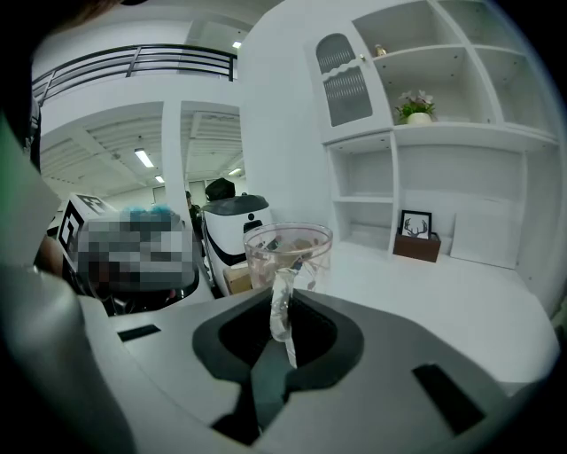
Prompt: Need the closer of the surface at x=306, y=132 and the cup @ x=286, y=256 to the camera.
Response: the cup @ x=286, y=256

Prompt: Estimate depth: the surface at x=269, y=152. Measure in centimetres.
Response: 120.4 centimetres

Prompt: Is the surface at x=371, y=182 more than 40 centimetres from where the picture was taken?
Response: yes

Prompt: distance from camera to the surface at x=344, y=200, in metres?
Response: 0.555 metres

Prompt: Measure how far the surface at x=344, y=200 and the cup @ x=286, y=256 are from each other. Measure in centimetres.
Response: 53.3 centimetres

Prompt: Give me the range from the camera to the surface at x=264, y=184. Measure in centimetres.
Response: 139.4 centimetres

